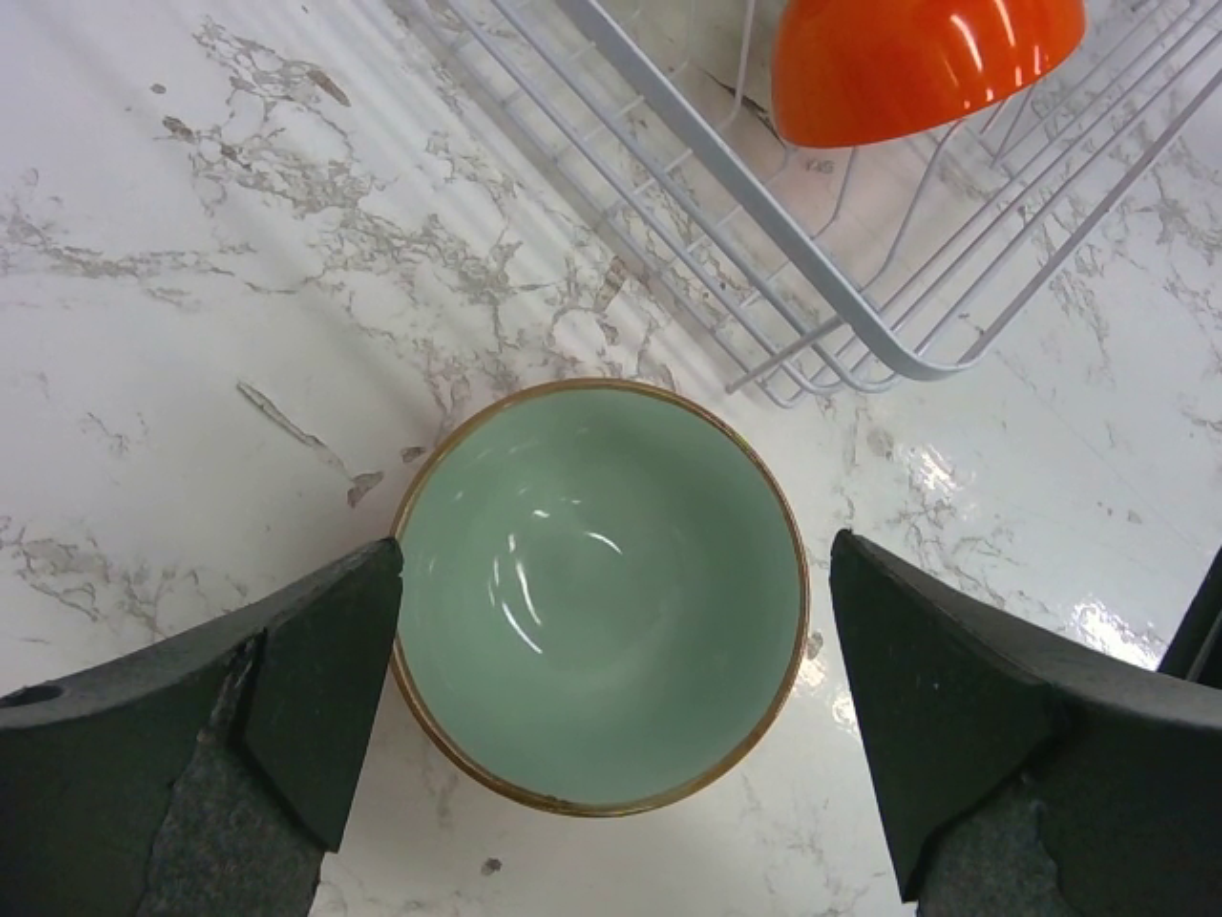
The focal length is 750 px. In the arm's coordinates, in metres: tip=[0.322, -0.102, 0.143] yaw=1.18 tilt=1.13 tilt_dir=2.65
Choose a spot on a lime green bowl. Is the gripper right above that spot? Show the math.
Lime green bowl: at (600, 644)
Where the gripper would land: (555, 589)
Gap right in the image ≈ 0.015 m
Gap up in the image ≈ -0.018 m
Image right, in the arm's axes = (cos(yaw), sin(yaw)) = (cos(1.18), sin(1.18)) = (0.381, 0.925)
Image up, in the arm's axes = (-sin(yaw), cos(yaw)) = (-0.925, 0.381)
Move = gap right · image right + gap up · image up = 0.015 · (0.381, 0.925) + (-0.018) · (-0.925, 0.381) = (0.022, 0.007) m
Target = tip + move = (0.322, -0.102) + (0.022, 0.007) = (0.344, -0.095) m
Length of the move = √(0.022² + 0.007²) = 0.023 m
Lined up (within 0.02 m)? 0.023 ≥ 0.02, so no
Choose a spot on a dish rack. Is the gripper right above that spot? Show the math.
Dish rack: at (871, 266)
Where the gripper would land: (555, 589)
Gap right in the image ≈ 0.147 m
Gap up in the image ≈ 0.150 m
Image right, in the arm's axes = (cos(yaw), sin(yaw)) = (cos(1.18), sin(1.18)) = (0.381, 0.925)
Image up, in the arm's axes = (-sin(yaw), cos(yaw)) = (-0.925, 0.381)
Move = gap right · image right + gap up · image up = 0.147 · (0.381, 0.925) + 0.150 · (-0.925, 0.381) = (-0.083, 0.193) m
Target = tip + move = (0.322, -0.102) + (-0.083, 0.193) = (0.239, 0.091) m
Length of the move = √((-0.083)² + 0.193²) = 0.210 m
Lined up (within 0.02 m)? 0.210 ≥ 0.02, so no
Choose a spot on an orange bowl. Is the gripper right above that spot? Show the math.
Orange bowl: at (863, 71)
Where the gripper would land: (555, 589)
Gap right in the image ≈ 0.094 m
Gap up in the image ≈ 0.168 m
Image right, in the arm's axes = (cos(yaw), sin(yaw)) = (cos(1.18), sin(1.18)) = (0.381, 0.925)
Image up, in the arm's axes = (-sin(yaw), cos(yaw)) = (-0.925, 0.381)
Move = gap right · image right + gap up · image up = 0.094 · (0.381, 0.925) + 0.168 · (-0.925, 0.381) = (-0.120, 0.151) m
Target = tip + move = (0.322, -0.102) + (-0.120, 0.151) = (0.202, 0.049) m
Length of the move = √((-0.120)² + 0.151²) = 0.193 m
Lined up (within 0.02 m)? 0.193 ≥ 0.02, so no
